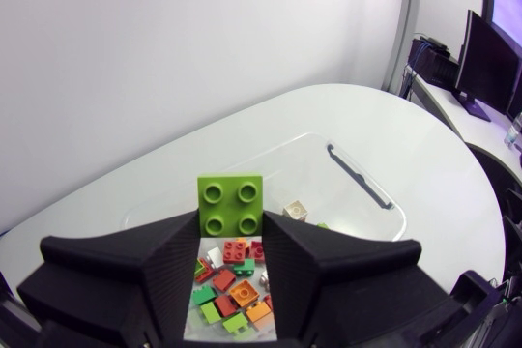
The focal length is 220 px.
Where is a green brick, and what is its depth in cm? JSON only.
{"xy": [231, 204], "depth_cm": 10.4}
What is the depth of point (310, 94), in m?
0.694
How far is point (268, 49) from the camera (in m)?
0.572
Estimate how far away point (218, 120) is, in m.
0.618
